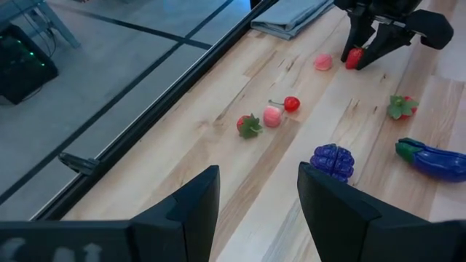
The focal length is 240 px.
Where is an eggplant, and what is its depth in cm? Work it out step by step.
Pixel: (440, 163)
Edge pixels: (427, 174), (434, 148)
Size in the image = sqrt((434 - 427)**2 + (174 - 148)**2) = 27 px
Real size ~ 3.1 cm
Distance from the camera = focal length * real size / size in the image = 240 * 3.1 / 27 = 27.6 cm
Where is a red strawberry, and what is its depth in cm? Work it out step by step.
Pixel: (357, 52)
Edge pixels: (351, 68), (357, 48)
Size in the image = sqrt((357 - 351)**2 + (68 - 48)**2) = 21 px
Real size ~ 3.4 cm
Distance from the camera = focal length * real size / size in the image = 240 * 3.4 / 21 = 38.9 cm
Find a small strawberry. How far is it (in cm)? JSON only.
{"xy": [402, 108], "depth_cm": 31.6}
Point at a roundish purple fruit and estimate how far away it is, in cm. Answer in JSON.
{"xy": [332, 160], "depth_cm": 27.0}
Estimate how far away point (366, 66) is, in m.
0.408
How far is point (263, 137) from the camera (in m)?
0.359
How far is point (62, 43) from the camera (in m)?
2.655
